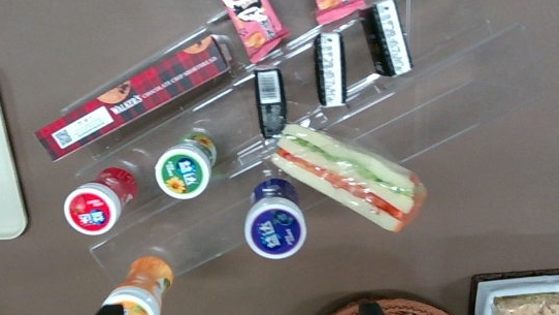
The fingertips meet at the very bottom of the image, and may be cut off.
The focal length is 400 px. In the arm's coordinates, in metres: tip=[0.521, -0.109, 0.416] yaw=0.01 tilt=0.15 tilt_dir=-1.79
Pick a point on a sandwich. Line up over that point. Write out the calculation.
Sandwich: at (365, 182)
Going straight down, the gripper lands at: (274, 126)
Error right in the image: about 0.085 m
Error up in the image: about -0.012 m
Image right, in the arm's axes = (cos(yaw), sin(yaw)) = (cos(0.01), sin(0.01)) = (1.000, 0.010)
Image up, in the arm's axes = (-sin(yaw), cos(yaw)) = (-0.010, 1.000)
Move = error right * image right + error up * image up = 0.085 * (1.000, 0.010) + (-0.012) * (-0.010, 1.000) = (0.085, -0.011) m
Goal = tip + move = (0.521, -0.109) + (0.085, -0.011) = (0.606, -0.120) m
Length of the move = sqrt(0.085^2 + (-0.011)^2) = 0.086 m
Lined up to begin with (within 0.02 m)? 0.086 >= 0.02, so no
